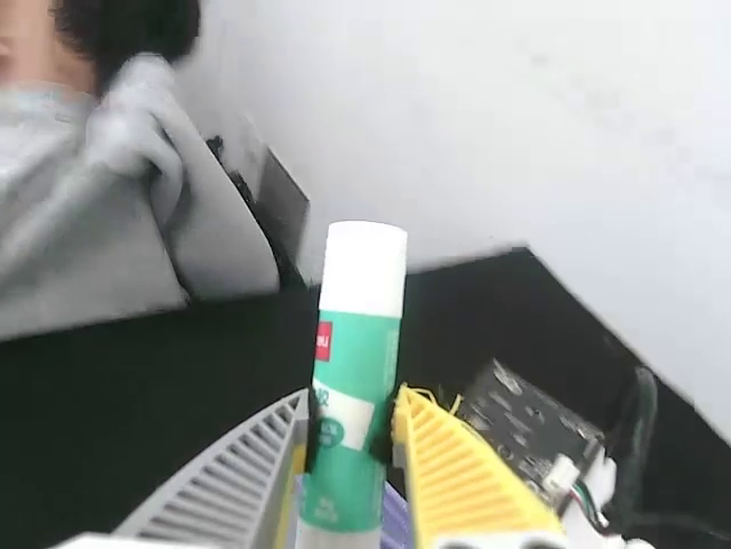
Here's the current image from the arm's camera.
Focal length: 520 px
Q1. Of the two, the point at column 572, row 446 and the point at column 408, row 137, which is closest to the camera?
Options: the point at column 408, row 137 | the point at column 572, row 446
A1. the point at column 572, row 446

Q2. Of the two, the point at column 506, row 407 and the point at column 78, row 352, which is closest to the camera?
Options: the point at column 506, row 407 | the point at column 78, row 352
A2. the point at column 78, row 352

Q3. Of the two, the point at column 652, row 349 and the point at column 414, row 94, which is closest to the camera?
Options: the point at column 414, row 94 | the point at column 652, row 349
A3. the point at column 652, row 349

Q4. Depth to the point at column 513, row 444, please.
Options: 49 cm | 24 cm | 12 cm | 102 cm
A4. 49 cm

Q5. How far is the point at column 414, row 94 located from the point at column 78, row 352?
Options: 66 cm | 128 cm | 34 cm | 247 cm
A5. 66 cm

